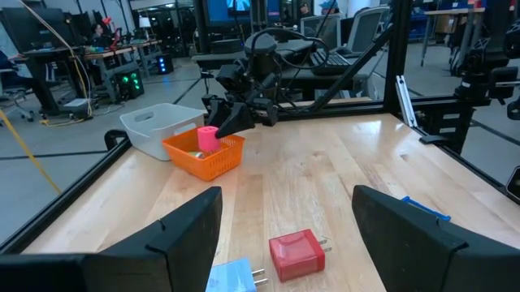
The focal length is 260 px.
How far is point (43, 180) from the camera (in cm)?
223.4
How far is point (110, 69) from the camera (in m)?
4.437
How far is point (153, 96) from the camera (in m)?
4.238
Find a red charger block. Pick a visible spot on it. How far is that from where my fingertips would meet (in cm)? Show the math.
Where the fingertips would meet: pixel (286, 194), depth ≈ 11.0 cm
Red charger block: pixel (295, 248), depth ≈ 30.5 cm
Ahead = object depth − fingertip depth = 30.5 − 11.0 = 19.5 cm
Right of the fingertips ≈ 2.8 cm
Down from the fingertips ≈ 9.7 cm
Straight-line distance = √(ahead² + right² + down²) = √(19.5² + 2.8² + 9.7²) = 22.0 cm
